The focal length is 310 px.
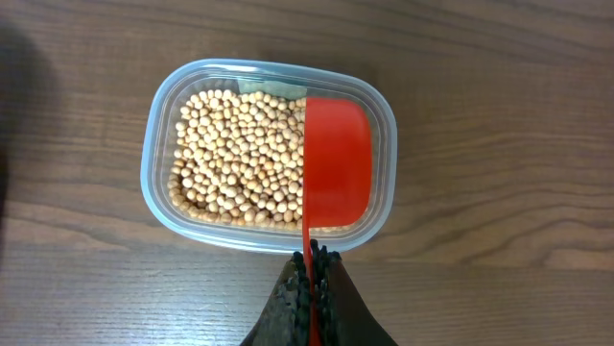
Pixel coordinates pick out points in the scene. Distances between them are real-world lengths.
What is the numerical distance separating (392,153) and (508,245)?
166mm

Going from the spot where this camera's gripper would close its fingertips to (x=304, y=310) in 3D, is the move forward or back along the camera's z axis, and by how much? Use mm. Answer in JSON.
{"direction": "back", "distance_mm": 26}

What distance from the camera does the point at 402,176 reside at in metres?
0.276

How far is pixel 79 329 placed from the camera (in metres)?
0.243

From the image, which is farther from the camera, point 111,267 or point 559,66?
point 559,66

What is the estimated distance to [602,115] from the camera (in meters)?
0.298

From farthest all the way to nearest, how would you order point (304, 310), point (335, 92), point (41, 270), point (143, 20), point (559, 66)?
point (559, 66), point (143, 20), point (41, 270), point (335, 92), point (304, 310)

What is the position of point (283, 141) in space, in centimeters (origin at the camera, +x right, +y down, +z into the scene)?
(-1.4, -2.1, 21.8)

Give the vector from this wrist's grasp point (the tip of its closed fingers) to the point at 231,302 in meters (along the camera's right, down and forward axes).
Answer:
(-0.059, 0.072, 0.160)

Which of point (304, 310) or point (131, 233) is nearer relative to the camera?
point (304, 310)

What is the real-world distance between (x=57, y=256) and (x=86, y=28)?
0.192 metres

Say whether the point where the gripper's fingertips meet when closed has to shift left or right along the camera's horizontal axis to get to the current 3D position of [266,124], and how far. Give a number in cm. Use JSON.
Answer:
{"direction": "left", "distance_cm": 2.6}

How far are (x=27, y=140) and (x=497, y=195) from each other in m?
0.407

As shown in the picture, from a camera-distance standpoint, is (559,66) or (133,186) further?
(559,66)

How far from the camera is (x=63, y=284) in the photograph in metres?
0.245

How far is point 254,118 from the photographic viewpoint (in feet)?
0.717

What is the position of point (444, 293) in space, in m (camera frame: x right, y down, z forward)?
(0.122, 0.106, 0.269)

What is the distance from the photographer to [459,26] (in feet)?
0.967

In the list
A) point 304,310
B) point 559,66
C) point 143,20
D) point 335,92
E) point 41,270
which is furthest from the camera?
point 559,66

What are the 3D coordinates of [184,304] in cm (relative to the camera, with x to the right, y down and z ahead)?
(-9.7, 10.8, 25.1)

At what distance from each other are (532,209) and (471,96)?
11.7cm

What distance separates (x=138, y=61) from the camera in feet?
0.876

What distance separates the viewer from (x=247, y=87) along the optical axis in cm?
21.5

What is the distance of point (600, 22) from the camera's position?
0.307 metres

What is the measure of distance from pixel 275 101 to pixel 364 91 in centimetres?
6.1

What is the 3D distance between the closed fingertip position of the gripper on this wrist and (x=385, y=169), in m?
0.128

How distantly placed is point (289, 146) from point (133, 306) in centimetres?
18.1
